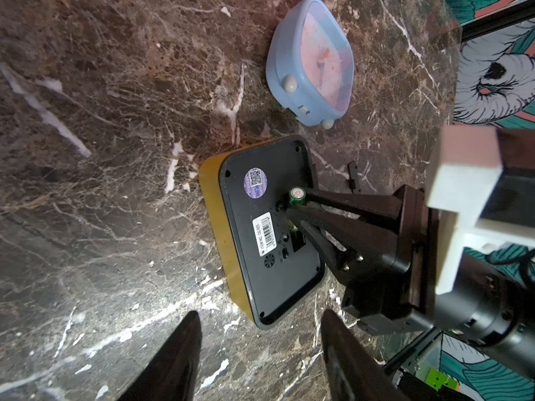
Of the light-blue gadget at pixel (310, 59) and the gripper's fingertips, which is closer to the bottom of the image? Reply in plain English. The gripper's fingertips are closer to the bottom edge than the light-blue gadget at pixel (310, 59).
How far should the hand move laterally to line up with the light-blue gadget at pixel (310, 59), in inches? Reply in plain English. The off-center distance of the light-blue gadget at pixel (310, 59) from the gripper centerline is 1.9 in right.
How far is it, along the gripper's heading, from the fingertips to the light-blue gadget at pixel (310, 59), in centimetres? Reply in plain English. The remaining forward travel before the fingers are even with the light-blue gadget at pixel (310, 59) is 17.9 cm.
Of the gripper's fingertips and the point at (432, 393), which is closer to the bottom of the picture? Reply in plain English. The point at (432, 393) is nearer the bottom of the picture than the gripper's fingertips.
